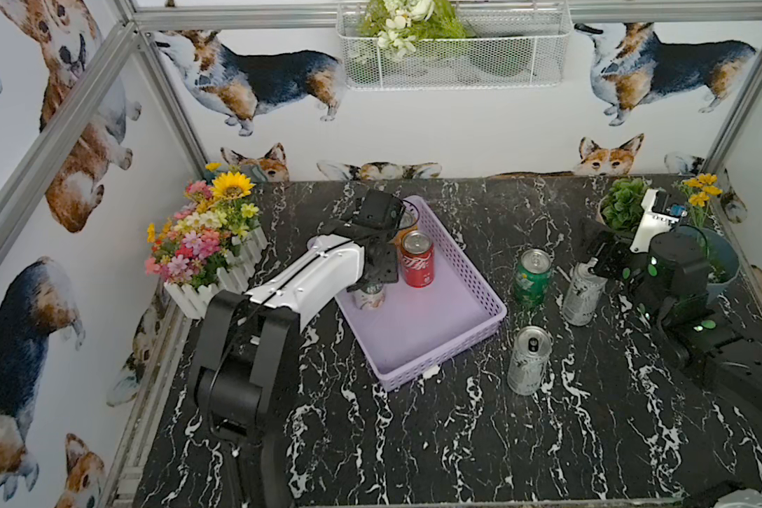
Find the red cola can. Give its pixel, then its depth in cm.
(418, 246), 97.5 cm
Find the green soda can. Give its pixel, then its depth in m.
(531, 280), 0.955 m
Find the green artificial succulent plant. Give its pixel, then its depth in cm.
(623, 205), 99.8 cm
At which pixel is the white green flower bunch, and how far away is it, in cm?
(412, 8), 79.2 cm
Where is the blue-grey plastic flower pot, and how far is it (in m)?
(723, 261), 0.968 m
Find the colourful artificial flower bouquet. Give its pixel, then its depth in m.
(191, 248), 0.893 m
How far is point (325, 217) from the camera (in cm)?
118.2
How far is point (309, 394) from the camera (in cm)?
91.1
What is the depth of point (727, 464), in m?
0.838
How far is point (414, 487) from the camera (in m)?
0.817
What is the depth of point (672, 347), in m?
0.610
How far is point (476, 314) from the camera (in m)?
1.005
